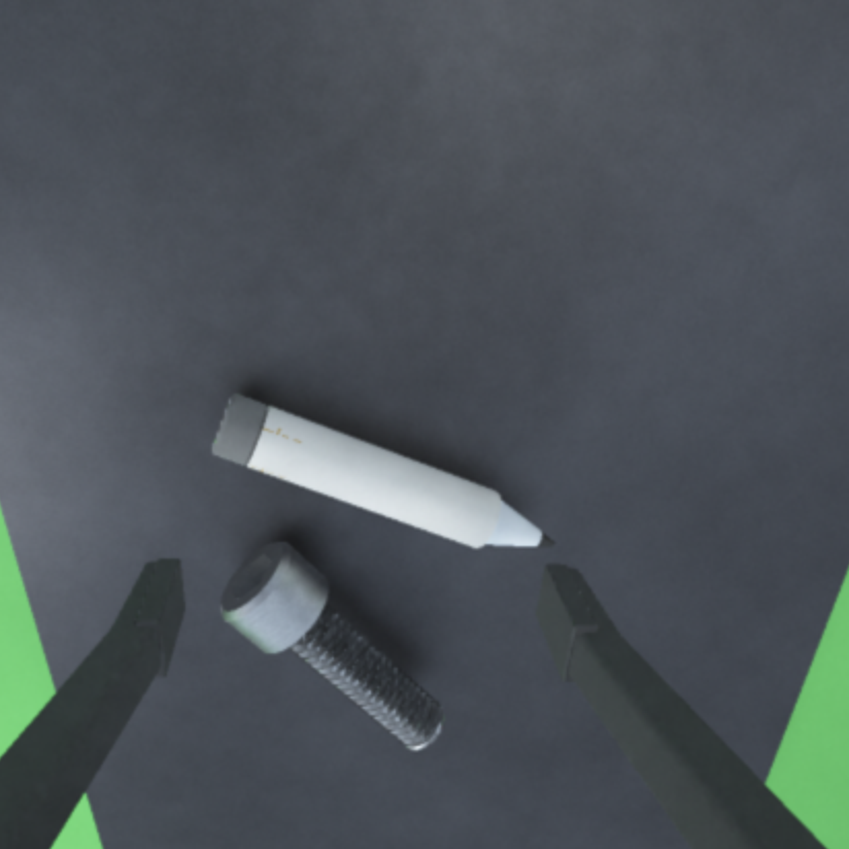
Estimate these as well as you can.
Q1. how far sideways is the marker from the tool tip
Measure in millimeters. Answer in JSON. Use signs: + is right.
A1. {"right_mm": 3}

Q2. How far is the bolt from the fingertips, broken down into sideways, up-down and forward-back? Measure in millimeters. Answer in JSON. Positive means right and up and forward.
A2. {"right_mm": -10, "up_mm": -44, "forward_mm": 29}

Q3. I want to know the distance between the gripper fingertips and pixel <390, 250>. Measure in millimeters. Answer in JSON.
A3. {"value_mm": 91}

